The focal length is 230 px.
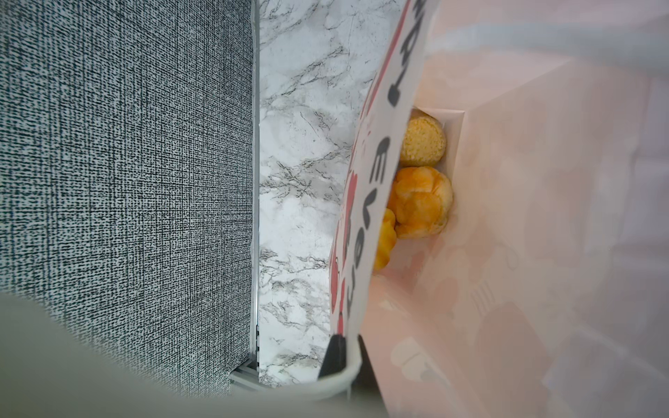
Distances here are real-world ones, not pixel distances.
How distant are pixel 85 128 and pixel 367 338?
1.184ft

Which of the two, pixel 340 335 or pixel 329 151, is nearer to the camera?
pixel 340 335

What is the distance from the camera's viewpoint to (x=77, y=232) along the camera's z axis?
25.8 centimetres

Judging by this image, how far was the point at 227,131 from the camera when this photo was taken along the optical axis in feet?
1.398

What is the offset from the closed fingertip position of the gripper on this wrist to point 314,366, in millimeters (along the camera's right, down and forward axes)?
(-45, 183, 285)

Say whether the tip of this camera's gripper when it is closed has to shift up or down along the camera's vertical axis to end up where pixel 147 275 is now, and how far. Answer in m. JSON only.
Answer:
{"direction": "down", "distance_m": 0.028}

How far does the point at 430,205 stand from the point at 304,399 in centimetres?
18.2

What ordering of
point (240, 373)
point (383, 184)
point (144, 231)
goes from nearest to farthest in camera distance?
point (383, 184) → point (144, 231) → point (240, 373)

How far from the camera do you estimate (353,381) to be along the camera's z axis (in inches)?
2.69

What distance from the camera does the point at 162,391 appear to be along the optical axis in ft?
1.066

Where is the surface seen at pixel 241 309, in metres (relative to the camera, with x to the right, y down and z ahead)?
(-0.201, 0.180, 0.470)

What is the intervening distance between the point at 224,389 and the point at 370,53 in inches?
23.36

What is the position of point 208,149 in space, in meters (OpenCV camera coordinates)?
(-0.225, -0.102, 0.395)

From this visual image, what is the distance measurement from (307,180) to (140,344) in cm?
31.3

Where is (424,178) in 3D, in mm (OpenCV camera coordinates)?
(76, -30, 215)

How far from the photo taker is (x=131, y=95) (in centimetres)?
29.5

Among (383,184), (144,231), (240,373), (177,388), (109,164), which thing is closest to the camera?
(383,184)

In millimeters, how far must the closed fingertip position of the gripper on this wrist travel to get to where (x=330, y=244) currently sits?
268

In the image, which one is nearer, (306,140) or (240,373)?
(306,140)

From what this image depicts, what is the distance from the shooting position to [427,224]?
8.42 inches

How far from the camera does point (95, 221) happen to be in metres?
0.271

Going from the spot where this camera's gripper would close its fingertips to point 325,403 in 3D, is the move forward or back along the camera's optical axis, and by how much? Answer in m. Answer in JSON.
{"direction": "back", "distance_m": 0.034}

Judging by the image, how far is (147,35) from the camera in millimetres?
306

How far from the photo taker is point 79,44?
25.2cm

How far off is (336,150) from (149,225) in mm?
280

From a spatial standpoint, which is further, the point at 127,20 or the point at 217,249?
the point at 217,249

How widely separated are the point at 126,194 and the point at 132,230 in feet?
0.142
